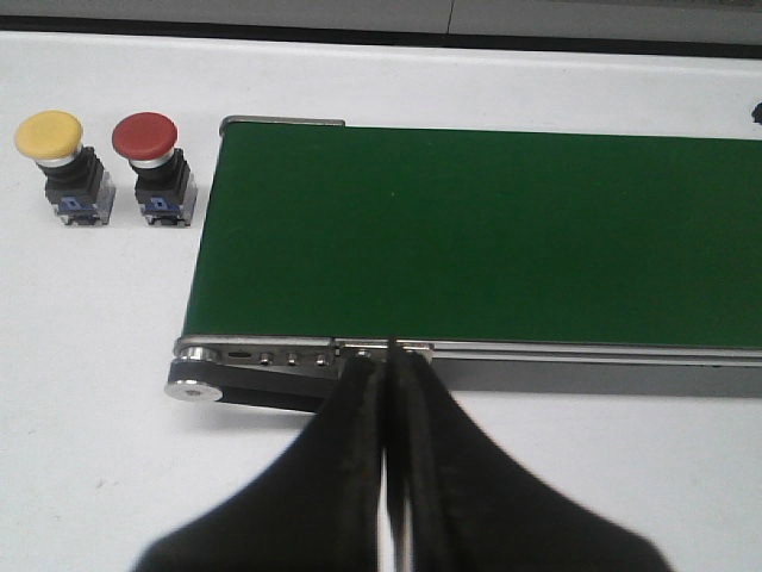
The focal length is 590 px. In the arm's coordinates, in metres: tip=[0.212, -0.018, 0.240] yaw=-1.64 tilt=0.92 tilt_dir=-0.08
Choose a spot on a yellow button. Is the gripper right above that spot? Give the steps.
Yellow button: pixel (51, 134)
Spot straight below the gripper: (355, 557)
Gap right in the image ≈ -0.194 m
Gap up in the image ≈ 0.219 m
Image right, in the arm's axes = (cos(yaw), sin(yaw)) = (cos(-1.64), sin(-1.64)) = (-0.069, -0.998)
Image up, in the arm's axes = (-sin(yaw), cos(yaw)) = (0.998, -0.069)
Move = gap right × image right + gap up × image up = -0.194 × (-0.069, -0.998) + 0.219 × (0.998, -0.069) = (0.232, 0.179) m
Goal = tip + move = (0.212, -0.018) + (0.232, 0.179) = (0.444, 0.161) m
Distance to move = √(0.232² + 0.179²) = 0.293 m
Lined up (within 0.02 m)? 0.293 ≥ 0.02, so no
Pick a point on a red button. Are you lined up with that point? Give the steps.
Red button: pixel (144, 136)
Spot straight below the gripper: (355, 557)
Gap right in the image ≈ -0.139 m
Gap up in the image ≈ 0.221 m
Image right, in the arm's axes = (cos(yaw), sin(yaw)) = (cos(-1.64), sin(-1.64)) = (-0.069, -0.998)
Image up, in the arm's axes = (-sin(yaw), cos(yaw)) = (0.998, -0.069)
Move = gap right × image right + gap up × image up = -0.139 × (-0.069, -0.998) + 0.221 × (0.998, -0.069) = (0.230, 0.123) m
Goal = tip + move = (0.212, -0.018) + (0.230, 0.123) = (0.442, 0.105) m
Distance to move = √(0.230² + 0.123²) = 0.261 m
Lined up (within 0.02 m)? 0.261 ≥ 0.02, so no
